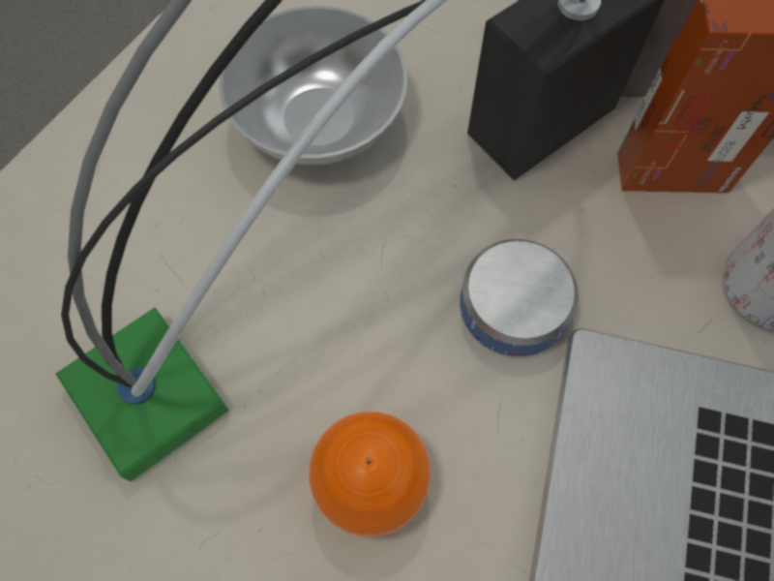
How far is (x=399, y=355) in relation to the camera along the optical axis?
22.11 inches

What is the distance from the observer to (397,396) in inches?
21.63

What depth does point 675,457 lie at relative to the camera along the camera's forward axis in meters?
0.520

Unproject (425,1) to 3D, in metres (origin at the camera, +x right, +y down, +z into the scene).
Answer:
(0.020, -0.155, 0.400)

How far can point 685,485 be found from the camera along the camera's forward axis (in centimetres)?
51.2

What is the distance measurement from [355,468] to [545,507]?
0.142m

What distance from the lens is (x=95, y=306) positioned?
1.896 feet

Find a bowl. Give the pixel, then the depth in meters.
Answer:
(313, 84), 0.656 meters

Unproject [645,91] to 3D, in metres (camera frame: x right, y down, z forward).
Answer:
(0.225, -0.173, 0.649)

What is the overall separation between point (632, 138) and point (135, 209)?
15.07 inches

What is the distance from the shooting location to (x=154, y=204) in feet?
2.012

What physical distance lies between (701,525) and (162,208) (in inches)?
18.46

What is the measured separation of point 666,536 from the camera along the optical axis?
0.499 meters

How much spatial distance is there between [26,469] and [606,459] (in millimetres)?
408

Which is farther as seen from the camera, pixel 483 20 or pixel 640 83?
pixel 483 20

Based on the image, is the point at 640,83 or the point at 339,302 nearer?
the point at 339,302

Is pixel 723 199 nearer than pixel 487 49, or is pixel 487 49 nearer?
pixel 487 49

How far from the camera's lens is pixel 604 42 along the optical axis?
0.520 meters
